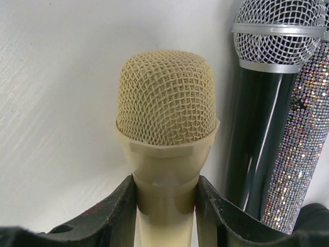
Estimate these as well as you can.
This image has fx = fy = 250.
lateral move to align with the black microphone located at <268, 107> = Right: 0.062 meters
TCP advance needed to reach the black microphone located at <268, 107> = 0.035 meters
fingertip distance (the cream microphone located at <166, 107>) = 0.060 meters
